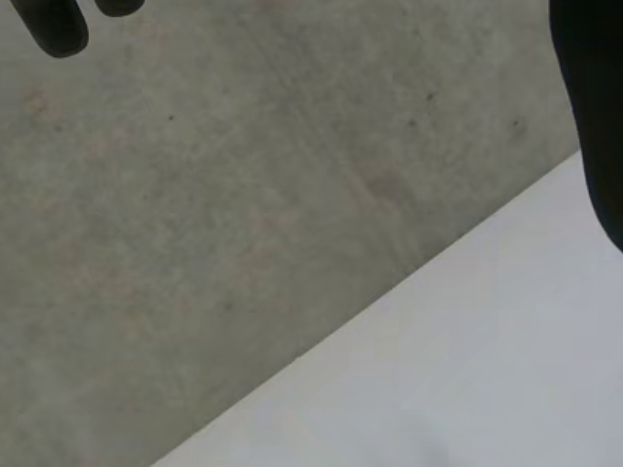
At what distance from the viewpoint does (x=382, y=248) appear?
753mm

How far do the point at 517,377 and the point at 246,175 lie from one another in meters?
0.38

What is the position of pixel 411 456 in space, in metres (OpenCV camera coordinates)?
(0.073, 0.163, 0.459)

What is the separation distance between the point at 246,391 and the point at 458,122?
0.42 metres

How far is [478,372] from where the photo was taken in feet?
1.62

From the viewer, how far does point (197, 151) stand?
2.277ft

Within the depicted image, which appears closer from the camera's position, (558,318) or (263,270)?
(558,318)

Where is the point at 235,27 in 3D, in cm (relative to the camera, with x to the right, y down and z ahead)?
(-8.7, -23.7, 68.4)

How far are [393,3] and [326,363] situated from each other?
1.398ft

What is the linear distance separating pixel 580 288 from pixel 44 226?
0.54 meters

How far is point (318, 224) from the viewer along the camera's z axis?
0.73 m

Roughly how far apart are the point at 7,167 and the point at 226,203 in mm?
243

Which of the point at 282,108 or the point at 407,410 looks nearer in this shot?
the point at 407,410

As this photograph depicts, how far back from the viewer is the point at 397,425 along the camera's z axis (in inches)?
19.73

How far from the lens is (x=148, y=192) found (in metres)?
0.69

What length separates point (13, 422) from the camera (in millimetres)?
694

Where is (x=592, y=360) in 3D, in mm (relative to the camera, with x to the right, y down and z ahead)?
(190, 85, 421)

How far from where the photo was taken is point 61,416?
0.70 metres

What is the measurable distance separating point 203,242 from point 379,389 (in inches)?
10.62

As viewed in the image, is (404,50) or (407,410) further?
(404,50)

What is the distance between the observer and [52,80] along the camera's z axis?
653 millimetres
